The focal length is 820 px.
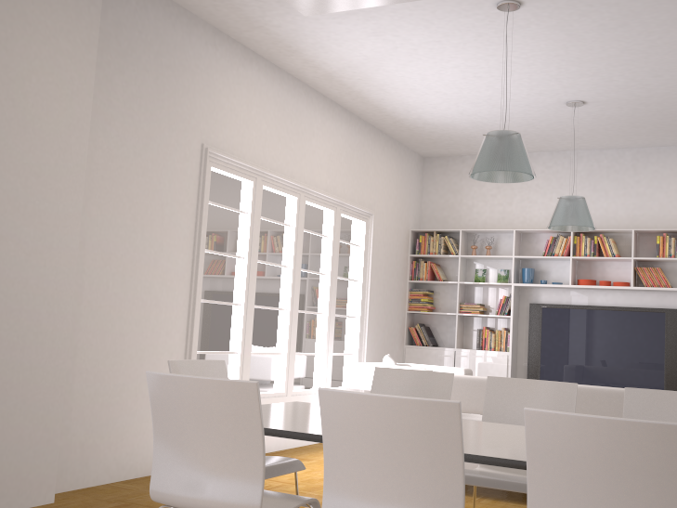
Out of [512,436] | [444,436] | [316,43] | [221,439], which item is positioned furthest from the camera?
[316,43]

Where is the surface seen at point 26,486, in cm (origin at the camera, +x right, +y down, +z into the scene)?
(-178, 133, 468)

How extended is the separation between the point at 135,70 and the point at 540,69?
3519mm

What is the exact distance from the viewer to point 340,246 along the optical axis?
8820mm

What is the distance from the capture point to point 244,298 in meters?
7.06

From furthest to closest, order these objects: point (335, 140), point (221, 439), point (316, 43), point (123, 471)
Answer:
point (335, 140) → point (316, 43) → point (123, 471) → point (221, 439)

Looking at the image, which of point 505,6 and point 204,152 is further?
point 204,152

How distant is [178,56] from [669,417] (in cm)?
421

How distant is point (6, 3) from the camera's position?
450 centimetres

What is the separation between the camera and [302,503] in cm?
304

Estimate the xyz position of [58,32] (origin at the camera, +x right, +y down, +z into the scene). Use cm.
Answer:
(-167, -132, 485)

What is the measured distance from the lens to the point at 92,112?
537 centimetres

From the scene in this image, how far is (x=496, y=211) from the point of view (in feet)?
34.2

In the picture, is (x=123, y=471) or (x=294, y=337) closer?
(x=123, y=471)

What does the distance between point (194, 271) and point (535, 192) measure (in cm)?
533

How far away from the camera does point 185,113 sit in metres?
6.27

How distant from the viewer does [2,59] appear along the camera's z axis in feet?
14.7

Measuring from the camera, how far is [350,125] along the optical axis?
8907 mm

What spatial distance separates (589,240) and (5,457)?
23.0 feet

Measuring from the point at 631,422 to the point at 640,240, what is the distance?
787 centimetres

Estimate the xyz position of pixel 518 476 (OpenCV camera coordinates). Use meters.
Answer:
(0.86, 1.07, 3.98)

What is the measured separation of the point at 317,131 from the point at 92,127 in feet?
10.5

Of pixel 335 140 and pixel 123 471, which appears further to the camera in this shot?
pixel 335 140
